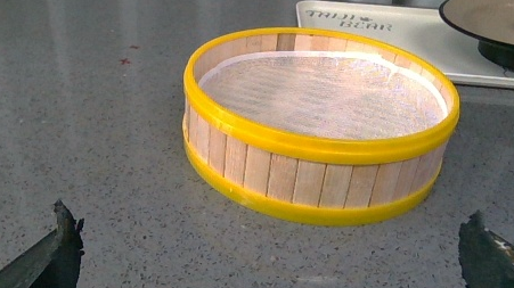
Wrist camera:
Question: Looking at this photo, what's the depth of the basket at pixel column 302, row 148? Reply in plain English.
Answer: Its depth is about 28.3 cm.

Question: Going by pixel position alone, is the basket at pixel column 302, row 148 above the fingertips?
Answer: Yes.

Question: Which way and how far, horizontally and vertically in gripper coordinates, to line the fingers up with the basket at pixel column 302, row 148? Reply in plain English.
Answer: Move 4.0 cm to the right and 7.5 cm down.

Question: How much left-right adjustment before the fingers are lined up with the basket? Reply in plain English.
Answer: Around 4.0 cm to the right.

